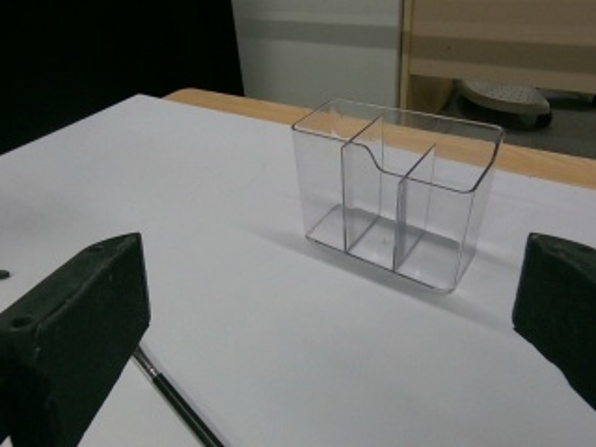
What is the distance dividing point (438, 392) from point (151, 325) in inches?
7.53

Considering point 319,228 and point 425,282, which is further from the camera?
point 319,228

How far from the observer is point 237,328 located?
0.894 feet

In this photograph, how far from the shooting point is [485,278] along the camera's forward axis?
287 millimetres

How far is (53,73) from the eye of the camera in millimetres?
1129

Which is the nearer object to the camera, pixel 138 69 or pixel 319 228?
pixel 319 228

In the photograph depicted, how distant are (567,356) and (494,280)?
22.3cm

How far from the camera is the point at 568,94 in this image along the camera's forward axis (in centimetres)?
192.4

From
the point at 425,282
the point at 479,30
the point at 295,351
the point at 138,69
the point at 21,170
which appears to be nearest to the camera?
the point at 295,351

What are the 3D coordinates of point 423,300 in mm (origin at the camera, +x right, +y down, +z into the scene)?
(86, 53, 277)

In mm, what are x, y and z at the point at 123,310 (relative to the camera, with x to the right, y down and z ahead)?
(-34, 17, 78)

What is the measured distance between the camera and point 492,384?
0.23 m

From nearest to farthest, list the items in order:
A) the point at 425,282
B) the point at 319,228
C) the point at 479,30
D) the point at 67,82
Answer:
the point at 425,282
the point at 319,228
the point at 67,82
the point at 479,30

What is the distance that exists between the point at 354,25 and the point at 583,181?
126.4cm

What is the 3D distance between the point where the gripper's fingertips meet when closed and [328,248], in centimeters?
21.9

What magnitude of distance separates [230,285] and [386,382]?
0.436 feet

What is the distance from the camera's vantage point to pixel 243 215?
376 mm

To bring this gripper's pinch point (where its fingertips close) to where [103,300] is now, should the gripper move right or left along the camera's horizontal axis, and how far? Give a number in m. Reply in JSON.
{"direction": "left", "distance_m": 0.042}

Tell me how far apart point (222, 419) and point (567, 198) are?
1.087ft

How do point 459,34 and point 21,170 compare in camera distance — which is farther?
point 459,34

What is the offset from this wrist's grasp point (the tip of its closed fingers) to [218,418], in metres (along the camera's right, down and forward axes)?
(-0.052, 0.100, 0.112)

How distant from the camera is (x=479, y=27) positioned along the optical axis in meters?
1.27

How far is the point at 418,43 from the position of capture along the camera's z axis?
140.5cm

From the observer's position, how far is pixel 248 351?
10.13 inches

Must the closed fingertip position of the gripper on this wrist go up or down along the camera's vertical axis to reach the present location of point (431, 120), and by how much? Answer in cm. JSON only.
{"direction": "up", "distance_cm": 7.8}

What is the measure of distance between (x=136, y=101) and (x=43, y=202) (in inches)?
11.38

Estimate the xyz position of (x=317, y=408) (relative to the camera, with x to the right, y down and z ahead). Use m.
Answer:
(0.011, 0.103, 0.223)
